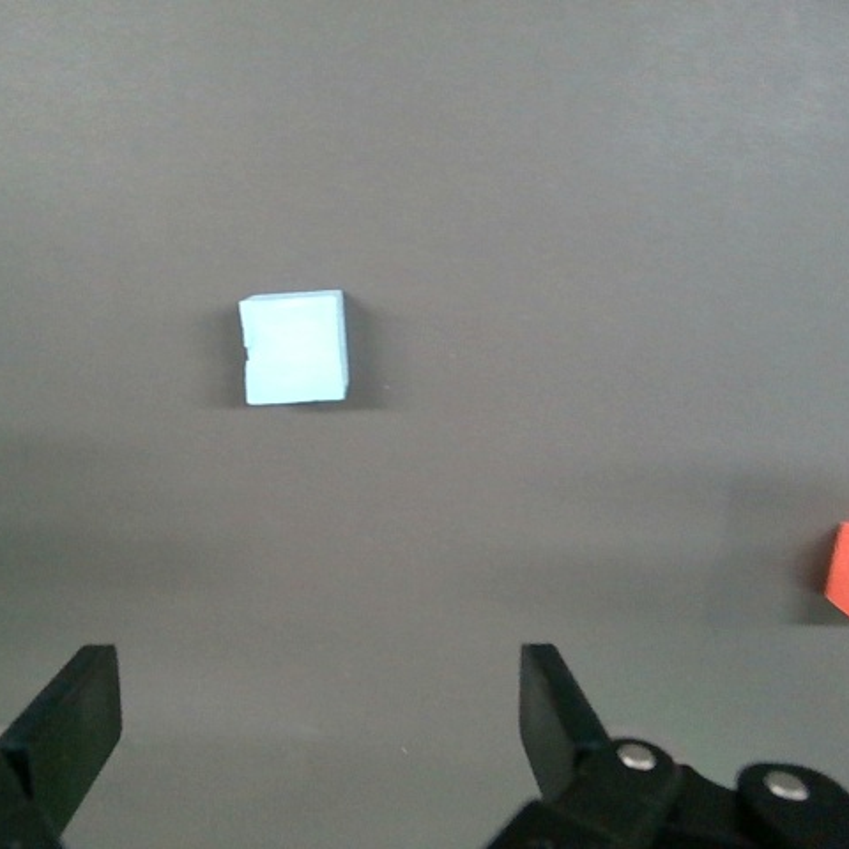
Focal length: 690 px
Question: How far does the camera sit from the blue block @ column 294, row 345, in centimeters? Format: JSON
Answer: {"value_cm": 40.1}

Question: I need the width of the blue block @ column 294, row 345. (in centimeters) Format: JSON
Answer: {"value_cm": 6.0}

